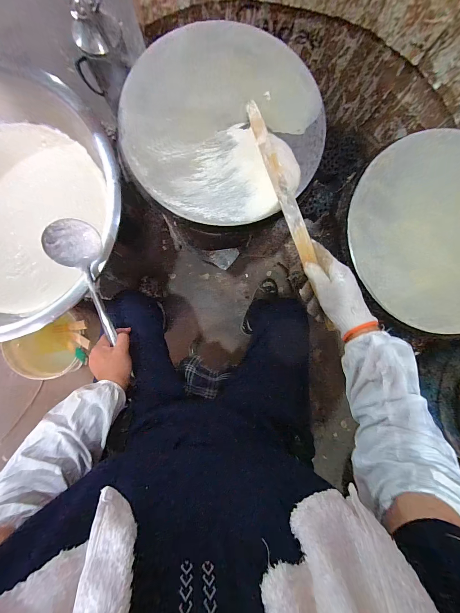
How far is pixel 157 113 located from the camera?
484mm

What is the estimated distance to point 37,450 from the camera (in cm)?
35.8

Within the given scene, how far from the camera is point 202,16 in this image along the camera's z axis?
847mm

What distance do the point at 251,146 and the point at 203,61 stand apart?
0.183m

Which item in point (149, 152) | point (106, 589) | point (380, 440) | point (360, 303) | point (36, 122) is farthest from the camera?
point (36, 122)

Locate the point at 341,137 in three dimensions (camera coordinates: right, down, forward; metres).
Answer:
(0.509, -0.768, 1.193)

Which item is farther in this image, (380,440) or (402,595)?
(380,440)

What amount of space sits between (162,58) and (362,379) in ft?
2.141

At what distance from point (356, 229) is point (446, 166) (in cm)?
21.8

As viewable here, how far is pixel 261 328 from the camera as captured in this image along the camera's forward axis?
2.056 ft

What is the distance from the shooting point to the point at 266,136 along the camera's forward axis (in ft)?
1.584

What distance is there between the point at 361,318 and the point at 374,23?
3.267 feet

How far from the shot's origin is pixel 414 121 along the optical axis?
0.944m

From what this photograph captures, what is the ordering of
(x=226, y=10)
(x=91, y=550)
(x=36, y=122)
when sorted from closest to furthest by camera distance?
(x=91, y=550), (x=36, y=122), (x=226, y=10)

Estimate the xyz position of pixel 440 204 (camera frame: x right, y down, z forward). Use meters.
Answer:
(0.406, -0.198, 0.507)

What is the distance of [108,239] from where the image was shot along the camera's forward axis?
0.552 meters

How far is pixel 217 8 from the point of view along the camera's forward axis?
0.845m

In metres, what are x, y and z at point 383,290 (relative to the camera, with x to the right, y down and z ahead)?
(0.293, -0.031, 0.500)

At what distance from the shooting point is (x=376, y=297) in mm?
502

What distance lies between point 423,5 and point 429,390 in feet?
3.344

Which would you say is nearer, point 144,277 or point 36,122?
point 36,122

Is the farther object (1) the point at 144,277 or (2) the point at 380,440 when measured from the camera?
(1) the point at 144,277

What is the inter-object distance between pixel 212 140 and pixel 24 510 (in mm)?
614
